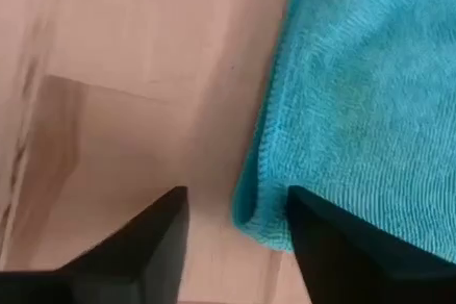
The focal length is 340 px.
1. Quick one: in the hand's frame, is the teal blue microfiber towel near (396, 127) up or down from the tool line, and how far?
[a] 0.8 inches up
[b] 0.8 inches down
[a] 0.8 inches up
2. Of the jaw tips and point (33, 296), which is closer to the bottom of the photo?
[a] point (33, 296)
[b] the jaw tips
[a] point (33, 296)
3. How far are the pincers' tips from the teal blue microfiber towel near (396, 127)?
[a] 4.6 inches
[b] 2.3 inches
[b] 2.3 inches
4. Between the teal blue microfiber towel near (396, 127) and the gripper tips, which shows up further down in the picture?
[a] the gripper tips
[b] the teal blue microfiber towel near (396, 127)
[a] the gripper tips
